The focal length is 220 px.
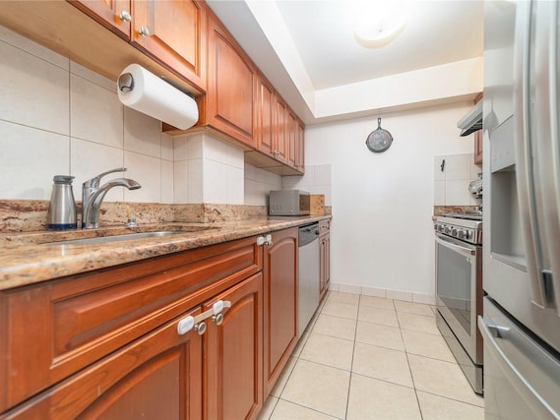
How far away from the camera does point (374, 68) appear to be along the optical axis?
2.12 m

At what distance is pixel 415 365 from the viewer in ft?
4.49

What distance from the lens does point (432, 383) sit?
1231 millimetres

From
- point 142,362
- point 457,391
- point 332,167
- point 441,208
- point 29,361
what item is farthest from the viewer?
point 332,167

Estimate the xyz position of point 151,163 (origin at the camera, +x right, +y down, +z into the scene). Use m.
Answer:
(-0.71, -0.25, 1.23)

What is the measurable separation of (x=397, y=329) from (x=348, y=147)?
1864 millimetres

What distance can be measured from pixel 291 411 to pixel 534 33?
1499 mm

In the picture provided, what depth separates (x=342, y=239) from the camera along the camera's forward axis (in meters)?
2.61

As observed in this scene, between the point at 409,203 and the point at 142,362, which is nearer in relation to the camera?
the point at 142,362

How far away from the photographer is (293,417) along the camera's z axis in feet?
3.41

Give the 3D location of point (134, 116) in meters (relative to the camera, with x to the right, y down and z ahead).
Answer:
(-0.74, -0.48, 1.15)

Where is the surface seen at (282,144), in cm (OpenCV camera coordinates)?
(3, -62, 211)

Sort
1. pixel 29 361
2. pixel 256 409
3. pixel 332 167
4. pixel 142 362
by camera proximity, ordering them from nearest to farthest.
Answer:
1. pixel 29 361
2. pixel 142 362
3. pixel 256 409
4. pixel 332 167

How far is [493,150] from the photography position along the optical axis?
0.66 meters

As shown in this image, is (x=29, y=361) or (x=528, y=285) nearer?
(x=29, y=361)

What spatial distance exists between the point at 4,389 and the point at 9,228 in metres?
0.71

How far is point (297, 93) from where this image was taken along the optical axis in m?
2.00

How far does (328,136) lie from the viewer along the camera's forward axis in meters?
2.68

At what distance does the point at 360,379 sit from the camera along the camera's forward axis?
4.14 ft

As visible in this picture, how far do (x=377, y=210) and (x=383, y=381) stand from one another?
1.62 meters

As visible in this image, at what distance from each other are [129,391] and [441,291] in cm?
200

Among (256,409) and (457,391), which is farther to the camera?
(457,391)

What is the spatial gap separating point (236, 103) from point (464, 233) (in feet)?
5.14
